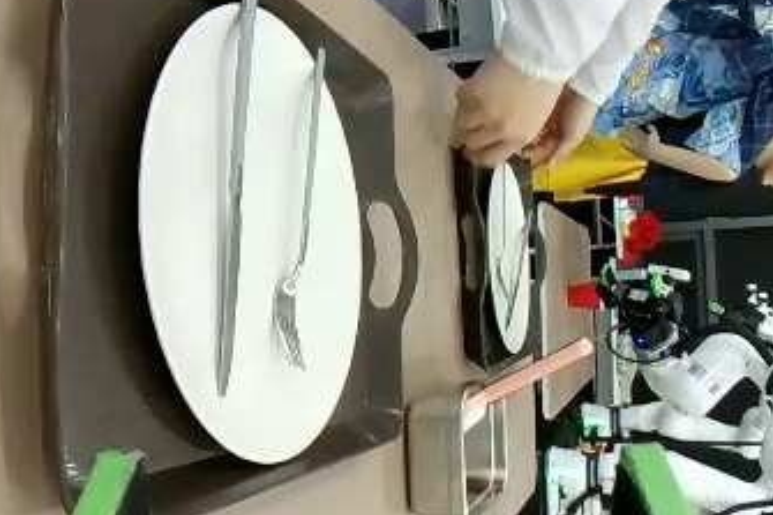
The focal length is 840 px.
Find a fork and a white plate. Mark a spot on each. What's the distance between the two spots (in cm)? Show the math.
Fork: pixel (284, 305), depth ≈ 49.3 cm
White plate: pixel (273, 409), depth ≈ 46.4 cm
Offset across the image ≈ 5.7 cm
Depth offset = 49.3 − 46.4 = 2.9 cm
Distance = √(offset across the image² + depth offset²) = √(5.7² + 2.9²) = 6.4 cm
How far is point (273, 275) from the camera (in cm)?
48.5
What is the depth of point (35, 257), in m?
0.32
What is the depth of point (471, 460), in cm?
85.2
